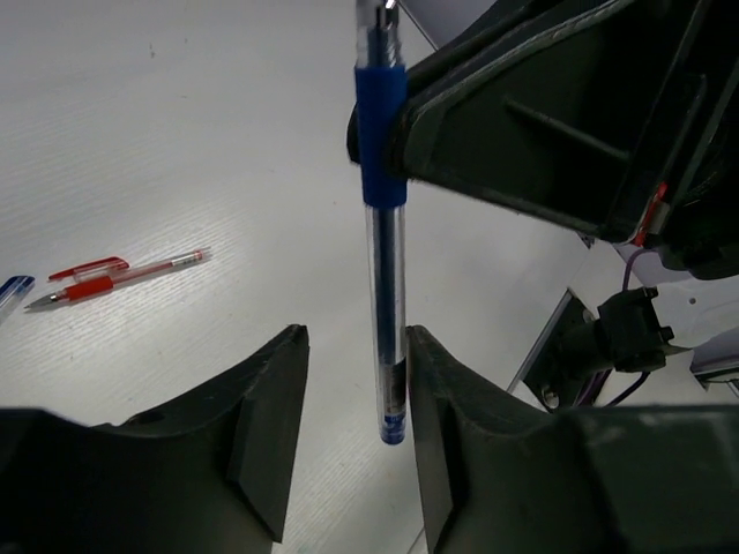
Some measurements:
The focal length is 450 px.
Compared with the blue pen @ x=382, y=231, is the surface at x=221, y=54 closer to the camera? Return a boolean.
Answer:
false
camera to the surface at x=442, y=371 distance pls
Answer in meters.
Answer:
about 0.099 meters
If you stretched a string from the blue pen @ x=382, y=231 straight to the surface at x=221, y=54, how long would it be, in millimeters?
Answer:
about 475 millimeters
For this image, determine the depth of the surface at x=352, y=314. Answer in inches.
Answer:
about 17.5 inches
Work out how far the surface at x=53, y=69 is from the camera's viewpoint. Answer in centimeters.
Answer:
about 37.5 centimeters
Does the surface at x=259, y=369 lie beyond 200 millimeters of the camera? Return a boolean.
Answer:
false
